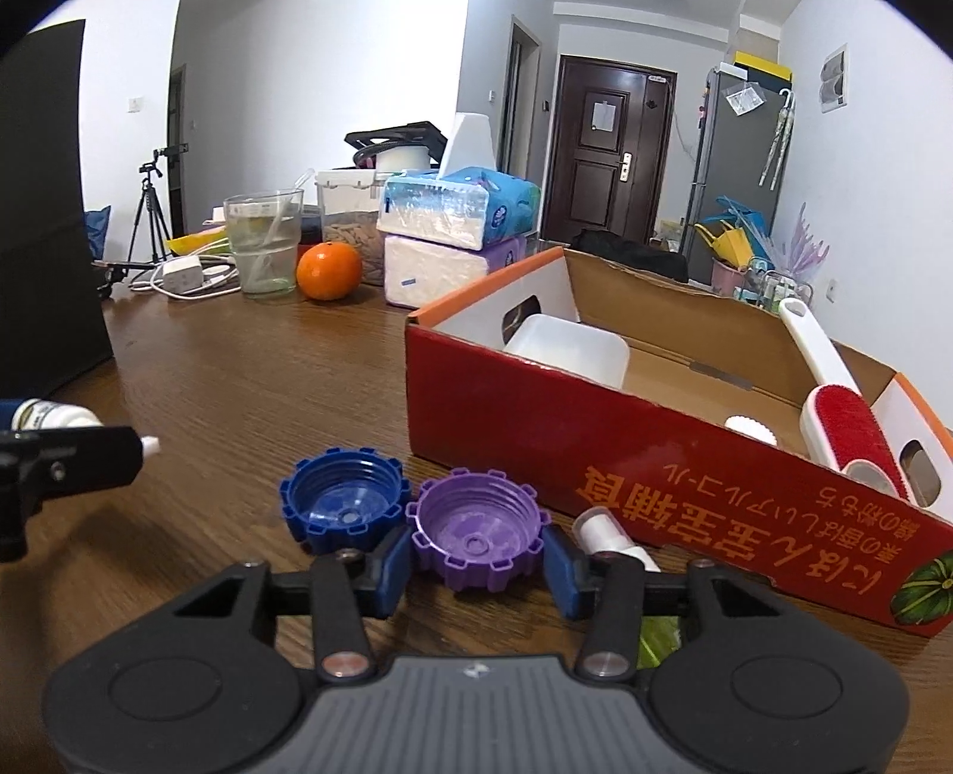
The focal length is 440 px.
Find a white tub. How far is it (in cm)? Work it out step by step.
Position in the image: (566, 351)
Edges: (518, 329), (627, 366)
Apparent size = √((627 - 518)² + (366 - 329)²) = 115 px
Real size ≈ 6.0 cm
Depth = focal length · real size / apparent size = 440 · 6.0 / 115 = 23.0 cm
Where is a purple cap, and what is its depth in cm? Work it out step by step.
Position in the image: (476, 535)
Edges: (477, 587), (479, 472)
Apparent size = √((479 - 477)² + (587 - 472)²) = 115 px
Real size ≈ 4.1 cm
Depth = focal length · real size / apparent size = 440 · 4.1 / 115 = 15.7 cm
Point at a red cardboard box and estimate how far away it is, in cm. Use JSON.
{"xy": [685, 477], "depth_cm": 15.5}
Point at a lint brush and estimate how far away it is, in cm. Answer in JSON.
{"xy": [832, 417], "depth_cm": 19.9}
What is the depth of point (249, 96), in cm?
237.4
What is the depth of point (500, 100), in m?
2.598
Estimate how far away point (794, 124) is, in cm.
166.1
